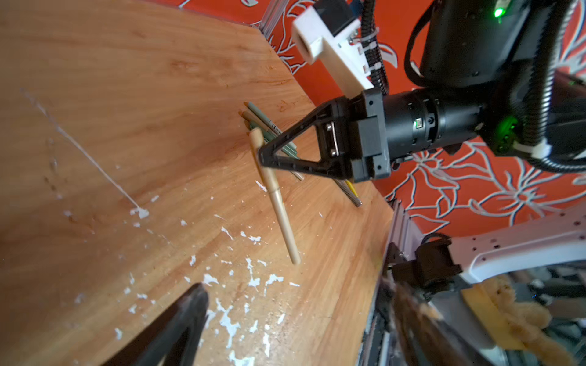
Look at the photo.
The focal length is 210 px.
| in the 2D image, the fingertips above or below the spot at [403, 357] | above |
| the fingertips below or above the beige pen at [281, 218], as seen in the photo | below |
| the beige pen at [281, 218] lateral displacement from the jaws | 0.014 metres left |
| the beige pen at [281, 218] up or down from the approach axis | down |
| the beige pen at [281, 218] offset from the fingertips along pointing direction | 0.105 metres |
